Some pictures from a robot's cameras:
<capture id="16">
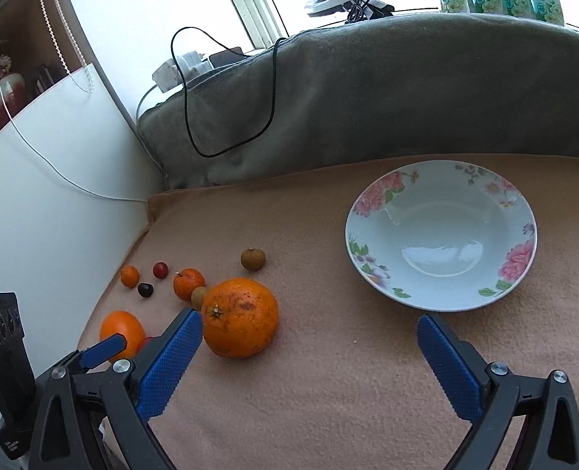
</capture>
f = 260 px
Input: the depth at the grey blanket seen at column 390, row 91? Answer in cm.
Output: approx. 23.3cm
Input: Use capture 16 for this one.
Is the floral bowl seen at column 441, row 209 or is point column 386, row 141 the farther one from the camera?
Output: point column 386, row 141
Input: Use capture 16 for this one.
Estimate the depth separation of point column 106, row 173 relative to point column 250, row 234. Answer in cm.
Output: approx. 6.4cm
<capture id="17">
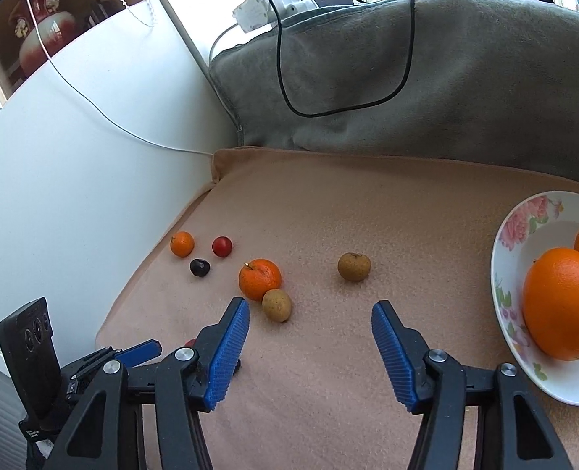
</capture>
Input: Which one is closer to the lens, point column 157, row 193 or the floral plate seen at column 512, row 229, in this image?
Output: the floral plate seen at column 512, row 229
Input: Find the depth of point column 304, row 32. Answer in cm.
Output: approx. 20.9cm
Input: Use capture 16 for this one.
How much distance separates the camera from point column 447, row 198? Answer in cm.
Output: approx. 23.1cm
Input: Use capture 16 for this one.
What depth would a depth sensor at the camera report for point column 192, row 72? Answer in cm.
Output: approx. 33.2cm
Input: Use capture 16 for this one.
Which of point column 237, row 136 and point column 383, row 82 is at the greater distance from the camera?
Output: point column 237, row 136
